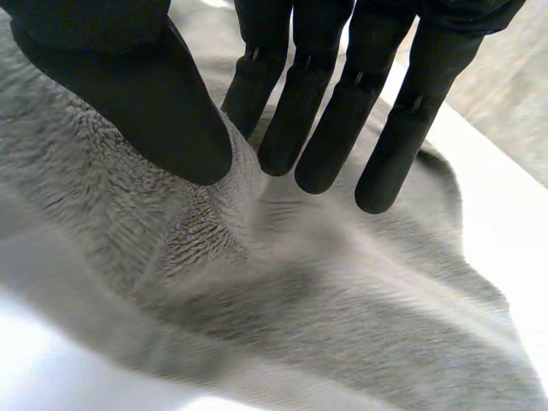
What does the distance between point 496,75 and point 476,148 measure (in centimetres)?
20.0

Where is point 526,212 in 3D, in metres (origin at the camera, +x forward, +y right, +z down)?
(0.445, 0.340, 0.013)

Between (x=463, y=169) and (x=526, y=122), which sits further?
(x=526, y=122)

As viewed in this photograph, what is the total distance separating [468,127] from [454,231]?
469mm

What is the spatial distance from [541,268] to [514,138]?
405 mm

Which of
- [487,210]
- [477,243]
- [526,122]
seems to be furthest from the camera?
[526,122]

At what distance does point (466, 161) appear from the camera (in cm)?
47.0

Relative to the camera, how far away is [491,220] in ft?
1.190

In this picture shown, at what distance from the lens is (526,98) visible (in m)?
0.618

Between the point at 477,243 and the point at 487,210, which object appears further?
the point at 487,210

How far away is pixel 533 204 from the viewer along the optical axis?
0.497 metres

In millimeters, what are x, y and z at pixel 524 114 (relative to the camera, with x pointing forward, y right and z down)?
(624, 473, -165)

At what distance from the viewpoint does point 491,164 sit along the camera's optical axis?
0.538 m

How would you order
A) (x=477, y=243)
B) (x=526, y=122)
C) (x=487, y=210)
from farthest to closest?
(x=526, y=122) > (x=487, y=210) > (x=477, y=243)

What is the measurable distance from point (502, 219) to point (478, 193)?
0.129ft

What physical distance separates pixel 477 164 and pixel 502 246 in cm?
20.3

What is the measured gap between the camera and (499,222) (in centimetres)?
37.2

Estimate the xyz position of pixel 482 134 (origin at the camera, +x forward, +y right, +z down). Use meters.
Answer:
(0.679, 0.429, -0.140)

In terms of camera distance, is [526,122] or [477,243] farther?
[526,122]

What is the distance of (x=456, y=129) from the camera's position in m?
0.587

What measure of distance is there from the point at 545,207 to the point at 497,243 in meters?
0.277

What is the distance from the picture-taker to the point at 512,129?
2.100ft

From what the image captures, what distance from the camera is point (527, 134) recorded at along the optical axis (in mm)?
625
